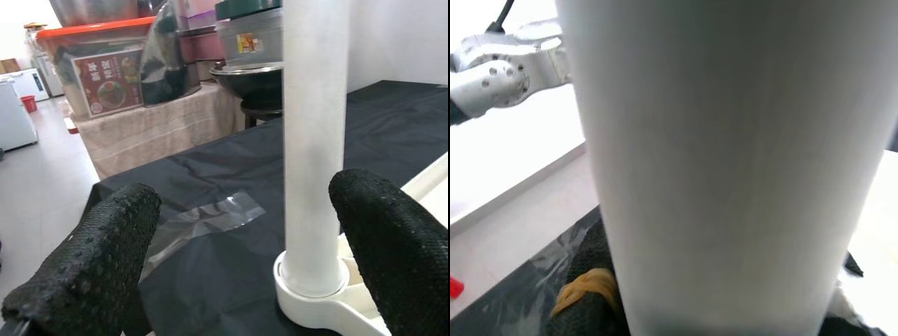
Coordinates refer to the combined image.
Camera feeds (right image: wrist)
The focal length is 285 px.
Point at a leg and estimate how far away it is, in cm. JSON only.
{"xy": [730, 160], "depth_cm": 5.1}
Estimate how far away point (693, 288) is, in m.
0.061
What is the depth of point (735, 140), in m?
0.049
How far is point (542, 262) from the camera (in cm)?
26.2
